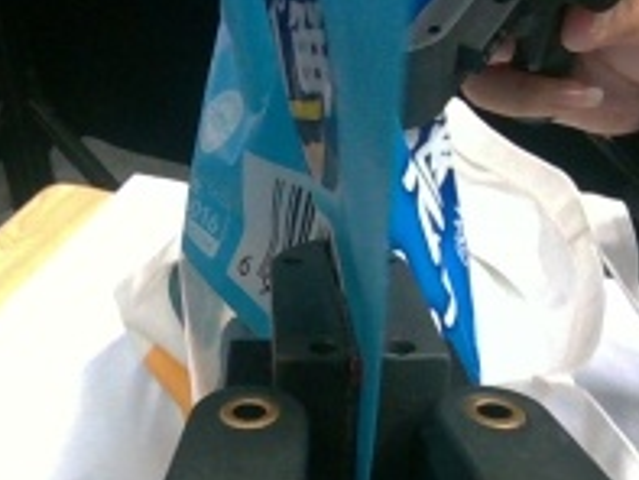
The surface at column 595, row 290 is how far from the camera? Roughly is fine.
43 centimeters
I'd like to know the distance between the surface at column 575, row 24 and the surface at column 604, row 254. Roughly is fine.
26 centimeters
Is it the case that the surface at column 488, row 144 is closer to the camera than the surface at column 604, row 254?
no
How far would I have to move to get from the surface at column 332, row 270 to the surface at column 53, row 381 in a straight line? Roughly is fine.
41 centimeters
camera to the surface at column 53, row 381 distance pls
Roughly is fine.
45 centimeters
